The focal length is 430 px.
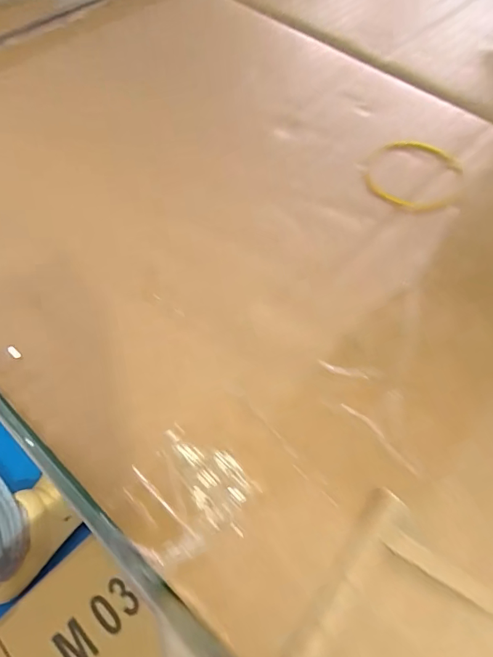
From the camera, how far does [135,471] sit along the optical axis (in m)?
0.125

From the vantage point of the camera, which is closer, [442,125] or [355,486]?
[355,486]

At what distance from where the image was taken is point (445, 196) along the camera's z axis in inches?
7.52

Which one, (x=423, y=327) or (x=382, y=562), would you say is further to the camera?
(x=423, y=327)

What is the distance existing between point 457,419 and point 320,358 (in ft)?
0.152

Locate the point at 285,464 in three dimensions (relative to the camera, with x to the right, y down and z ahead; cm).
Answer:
(1.1, 4.0, 12.9)

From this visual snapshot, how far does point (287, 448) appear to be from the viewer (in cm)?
13.2

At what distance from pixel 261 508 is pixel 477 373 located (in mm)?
84

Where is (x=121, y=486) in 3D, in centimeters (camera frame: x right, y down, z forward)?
(-3.6, 4.5, 12.4)

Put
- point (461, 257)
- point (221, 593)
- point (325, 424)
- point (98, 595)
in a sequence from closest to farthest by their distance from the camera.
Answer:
point (221, 593), point (325, 424), point (461, 257), point (98, 595)

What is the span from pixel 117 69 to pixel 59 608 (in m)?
0.470

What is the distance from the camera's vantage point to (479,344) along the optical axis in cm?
15.0

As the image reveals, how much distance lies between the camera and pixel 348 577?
0.369 feet

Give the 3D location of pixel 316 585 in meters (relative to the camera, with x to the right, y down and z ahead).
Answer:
(0.018, 0.066, 0.112)

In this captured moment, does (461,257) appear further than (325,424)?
Yes

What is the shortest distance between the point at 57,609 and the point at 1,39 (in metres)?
0.464

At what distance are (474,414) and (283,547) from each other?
7.2cm

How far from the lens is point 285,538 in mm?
118

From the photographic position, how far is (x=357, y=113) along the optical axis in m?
0.221

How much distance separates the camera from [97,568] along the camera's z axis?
0.435m

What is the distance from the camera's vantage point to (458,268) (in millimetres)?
168

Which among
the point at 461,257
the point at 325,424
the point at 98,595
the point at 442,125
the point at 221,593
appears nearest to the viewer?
the point at 221,593

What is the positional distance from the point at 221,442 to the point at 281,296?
5.8 centimetres
